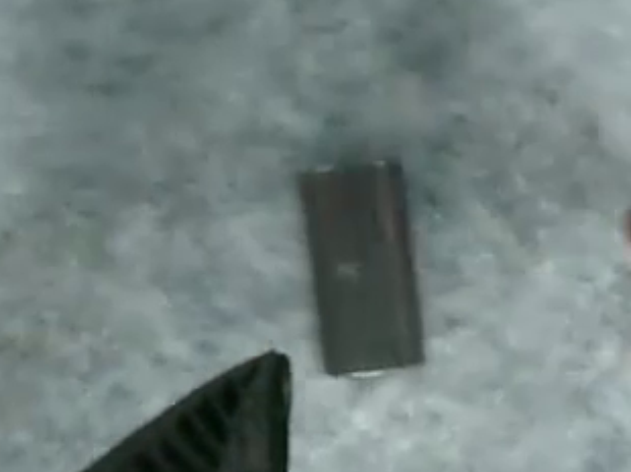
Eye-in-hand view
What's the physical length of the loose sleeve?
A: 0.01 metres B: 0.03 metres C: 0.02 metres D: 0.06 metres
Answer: B: 0.03 metres
